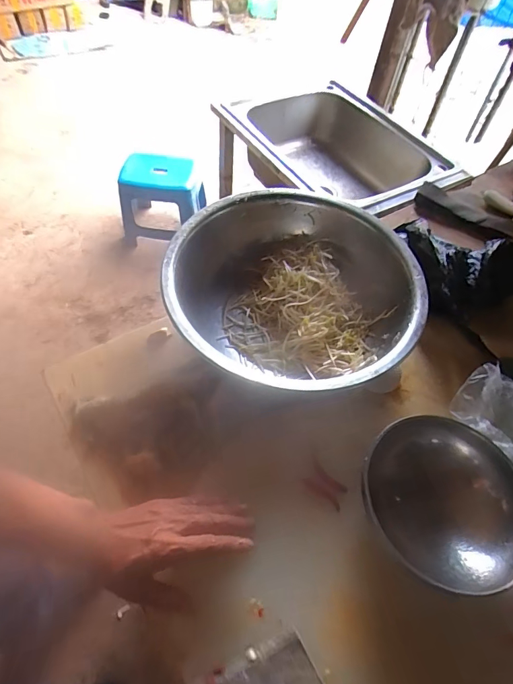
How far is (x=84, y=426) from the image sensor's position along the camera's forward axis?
53.6 centimetres

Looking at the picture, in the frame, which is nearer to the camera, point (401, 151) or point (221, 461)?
point (221, 461)

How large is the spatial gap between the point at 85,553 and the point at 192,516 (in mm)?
103

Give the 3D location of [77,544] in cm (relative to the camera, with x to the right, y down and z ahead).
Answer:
(-16.7, 18.8, 38.0)

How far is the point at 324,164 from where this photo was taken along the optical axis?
146.0 centimetres

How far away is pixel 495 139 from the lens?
1.120 m

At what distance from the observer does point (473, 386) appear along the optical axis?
0.534 m

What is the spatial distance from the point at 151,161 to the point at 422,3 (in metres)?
1.057

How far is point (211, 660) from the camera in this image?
0.377 metres

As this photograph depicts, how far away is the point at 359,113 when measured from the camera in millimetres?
1397

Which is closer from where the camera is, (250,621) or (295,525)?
(250,621)

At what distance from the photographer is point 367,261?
0.677m

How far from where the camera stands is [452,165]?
1.181 metres

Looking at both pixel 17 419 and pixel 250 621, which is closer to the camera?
pixel 250 621

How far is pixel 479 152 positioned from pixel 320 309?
883mm

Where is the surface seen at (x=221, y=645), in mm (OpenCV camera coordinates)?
(-33, 284, 383)

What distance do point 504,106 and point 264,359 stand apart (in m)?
1.024

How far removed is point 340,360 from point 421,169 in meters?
0.959

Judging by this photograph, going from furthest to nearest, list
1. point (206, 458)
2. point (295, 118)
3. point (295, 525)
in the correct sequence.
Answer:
point (295, 118) > point (206, 458) > point (295, 525)

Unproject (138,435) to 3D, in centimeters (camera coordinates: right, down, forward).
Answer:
(-15.2, 12.0, 52.6)

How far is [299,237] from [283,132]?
0.942 metres

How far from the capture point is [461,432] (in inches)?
17.69

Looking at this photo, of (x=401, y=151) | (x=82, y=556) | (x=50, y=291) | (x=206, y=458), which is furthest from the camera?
(x=50, y=291)
